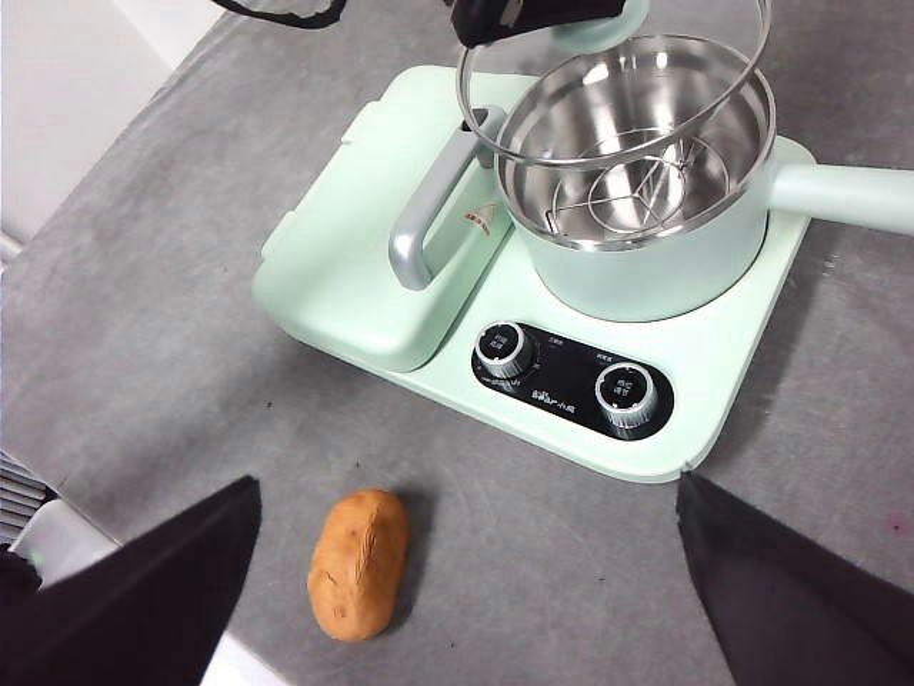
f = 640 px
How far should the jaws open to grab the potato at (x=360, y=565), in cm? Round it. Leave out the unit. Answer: 6
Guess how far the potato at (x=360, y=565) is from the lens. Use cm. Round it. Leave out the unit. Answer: 40
